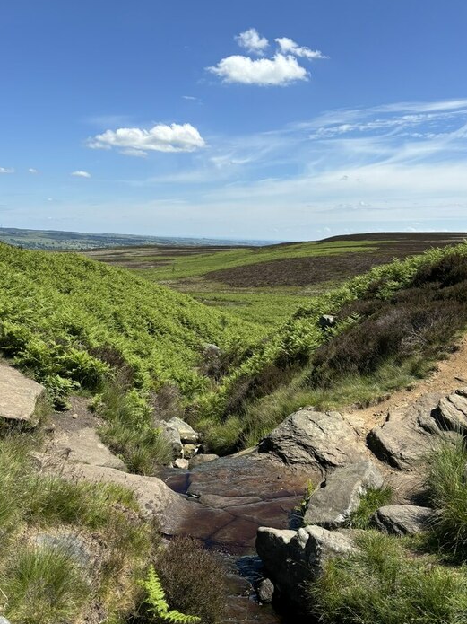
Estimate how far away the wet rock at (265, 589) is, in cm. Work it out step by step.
Opposite edges: (265, 578), (265, 604)
Real size ≈ 32.2 cm
Size in pixels = 604 - 578 = 26 px
Focal length ≈ 480 px
Depth = focal length · real size / size in pixels = 480 · 32.2 / 26 = 594.5 cm
